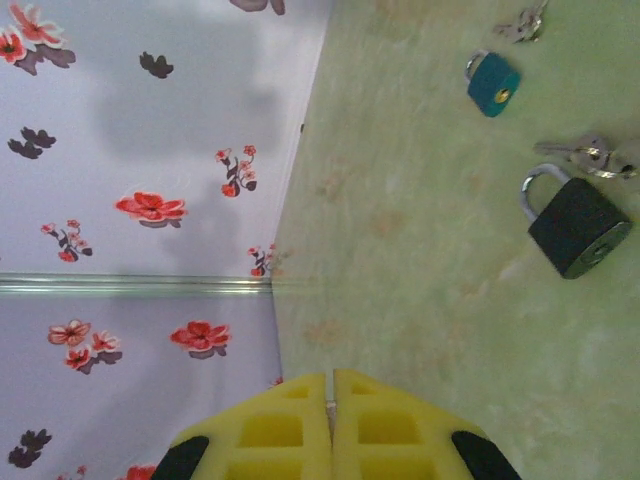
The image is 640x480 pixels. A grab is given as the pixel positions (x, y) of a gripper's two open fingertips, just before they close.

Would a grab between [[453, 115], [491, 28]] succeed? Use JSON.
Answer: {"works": false, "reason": "misses"}

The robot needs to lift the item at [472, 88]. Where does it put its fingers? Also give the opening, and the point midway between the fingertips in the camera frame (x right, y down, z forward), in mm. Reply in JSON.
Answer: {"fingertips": [[473, 123], [524, 40]], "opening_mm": 48, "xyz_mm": [95, -85, 210]}

